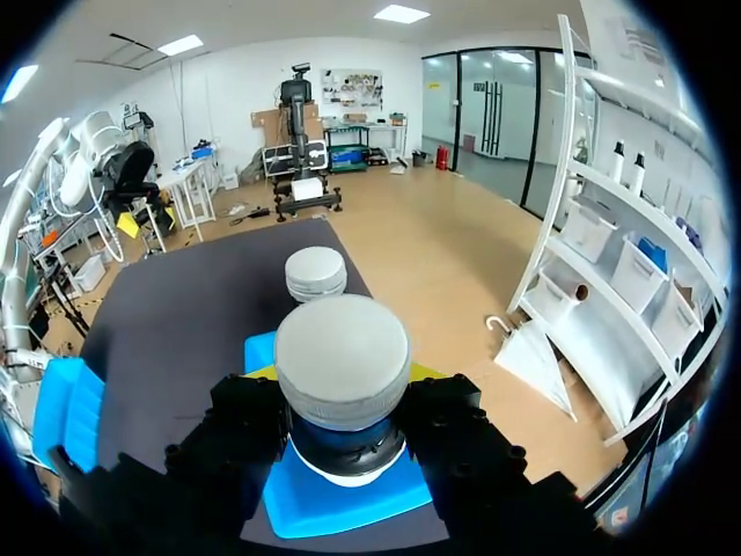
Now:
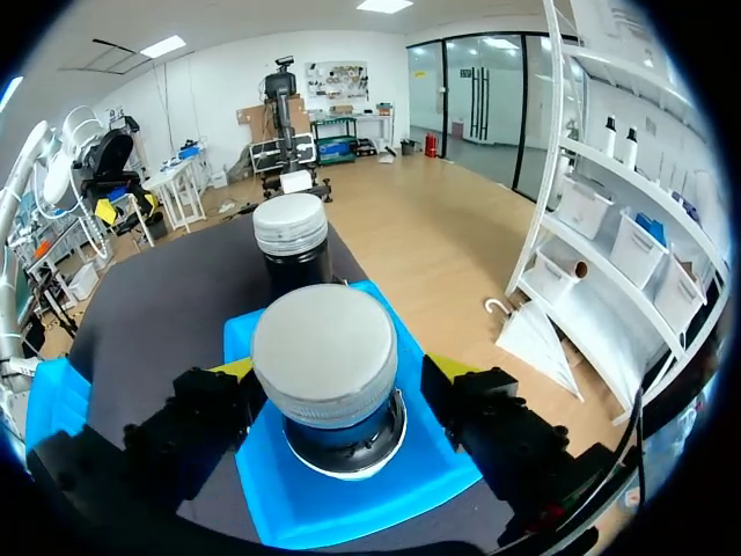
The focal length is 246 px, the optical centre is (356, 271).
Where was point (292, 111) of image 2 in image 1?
[306, 118]
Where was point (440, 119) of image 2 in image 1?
[452, 132]
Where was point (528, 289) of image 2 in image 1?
[529, 308]
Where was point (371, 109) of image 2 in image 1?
[384, 119]
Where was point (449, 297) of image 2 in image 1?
[452, 312]
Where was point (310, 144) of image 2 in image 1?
[323, 151]
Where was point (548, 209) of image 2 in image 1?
[554, 228]
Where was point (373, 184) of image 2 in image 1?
[383, 195]
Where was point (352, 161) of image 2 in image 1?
[363, 170]
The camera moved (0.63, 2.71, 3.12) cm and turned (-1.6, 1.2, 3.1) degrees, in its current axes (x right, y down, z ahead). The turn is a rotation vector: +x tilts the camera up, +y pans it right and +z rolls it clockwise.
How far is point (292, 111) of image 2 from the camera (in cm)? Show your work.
Match in image 1: (306, 118)
Lens distortion: too large to triangulate
Estimated depth ~ 274.8 cm
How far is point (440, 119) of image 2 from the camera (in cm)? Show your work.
Match in image 1: (452, 132)
Lens distortion: too large to triangulate
Estimated depth ~ 340.5 cm
